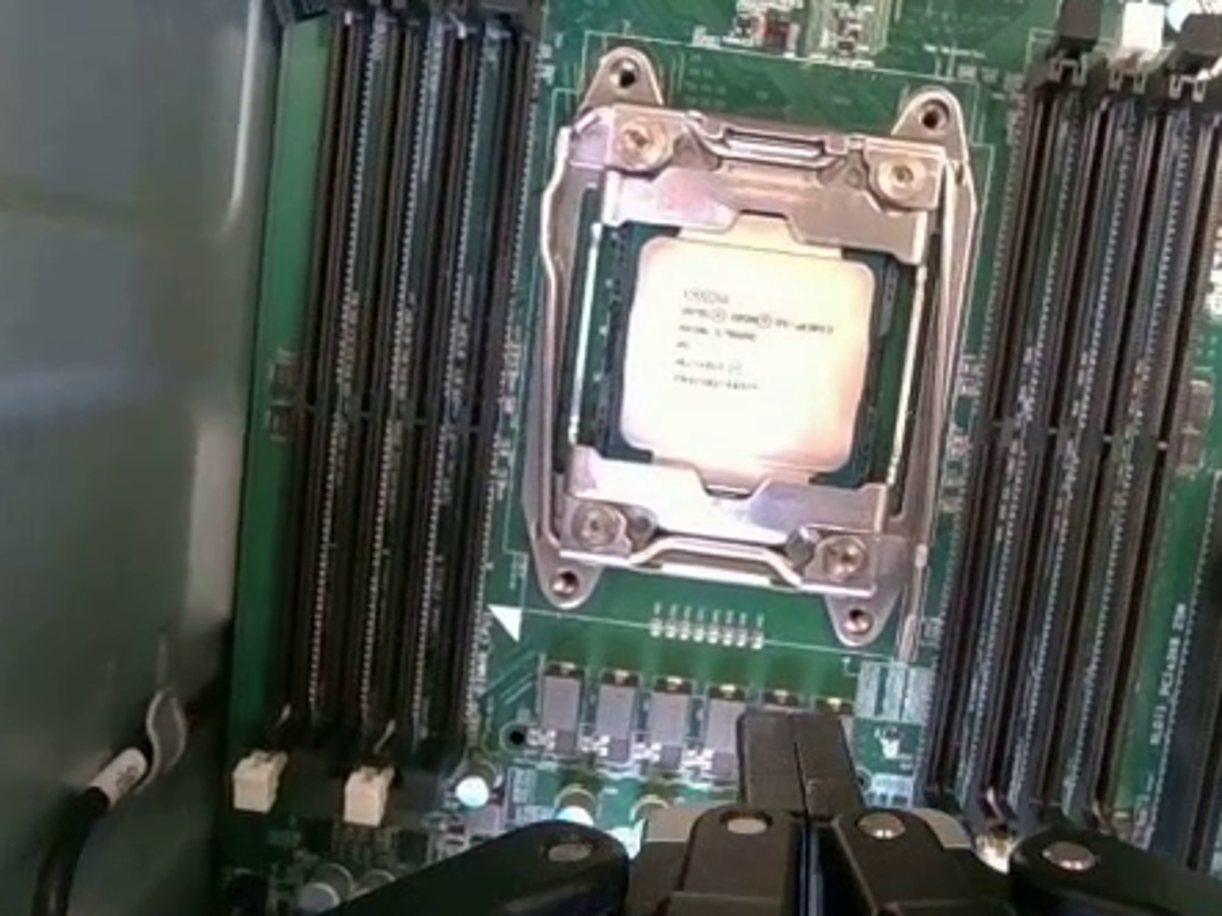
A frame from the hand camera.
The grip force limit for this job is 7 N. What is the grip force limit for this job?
7 N
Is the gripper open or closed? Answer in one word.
Closed
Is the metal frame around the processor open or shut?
The metal frame is shut over the edges of the processor.
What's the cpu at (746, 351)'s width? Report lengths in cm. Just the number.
4.3
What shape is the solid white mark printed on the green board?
The white mark is a triangle.
